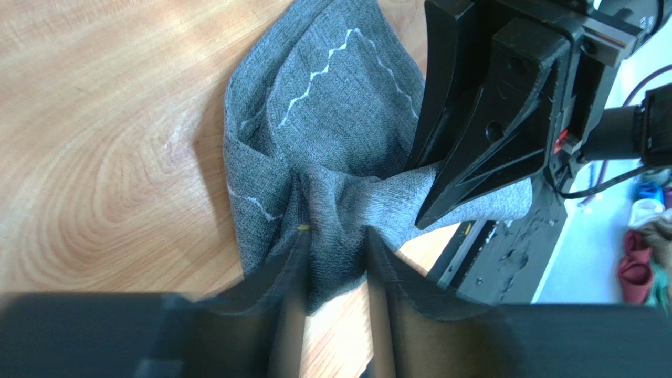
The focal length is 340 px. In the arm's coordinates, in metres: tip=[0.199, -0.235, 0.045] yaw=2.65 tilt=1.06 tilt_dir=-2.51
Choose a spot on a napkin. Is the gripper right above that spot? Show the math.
Napkin: at (339, 118)
Spot straight below the gripper: (339, 235)
Error right in the picture ≈ 0.025 m
Error up in the picture ≈ 0.061 m
Picture right, in the arm's axes = (cos(yaw), sin(yaw)) = (cos(2.65), sin(2.65)) = (-0.882, 0.472)
Picture up, in the arm's axes = (-sin(yaw), cos(yaw)) = (-0.472, -0.882)
Move = error right · picture right + error up · picture up = 0.025 · (-0.882, 0.472) + 0.061 · (-0.472, -0.882) = (-0.051, -0.042) m
Goal = tip + move = (0.199, -0.235) + (-0.051, -0.042) = (0.148, -0.277) m
Length of the move = √((-0.051)² + (-0.042)²) = 0.066 m
Lined up (within 0.02 m)? 0.066 ≥ 0.02, so no
